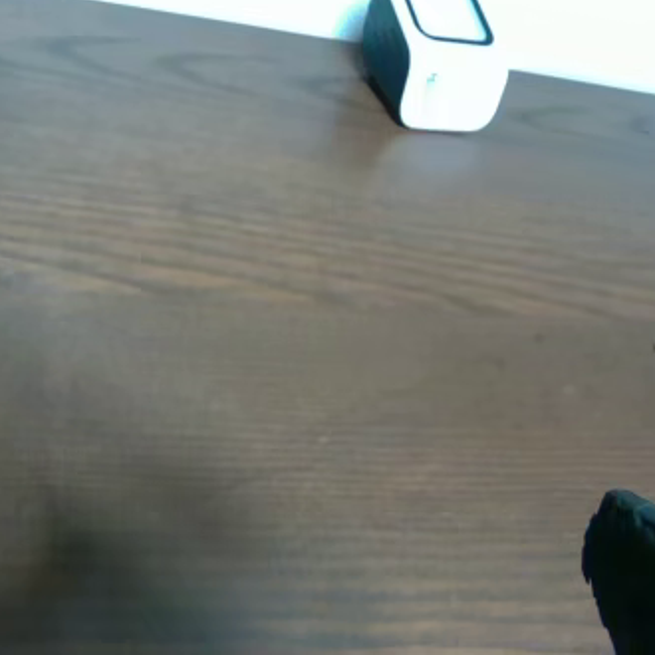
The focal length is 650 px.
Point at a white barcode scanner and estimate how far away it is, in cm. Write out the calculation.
Pixel: (433, 58)
Edges: (370, 74), (489, 26)
Apparent span = sqrt((489 - 370)^2 + (74 - 26)^2) = 128 px
Real span: about 9.7 cm
Depth = focal length * real span / apparent span = 650 * 9.7 / 128 = 49.3 cm
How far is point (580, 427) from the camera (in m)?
0.32
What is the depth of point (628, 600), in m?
0.08
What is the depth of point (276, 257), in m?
0.36
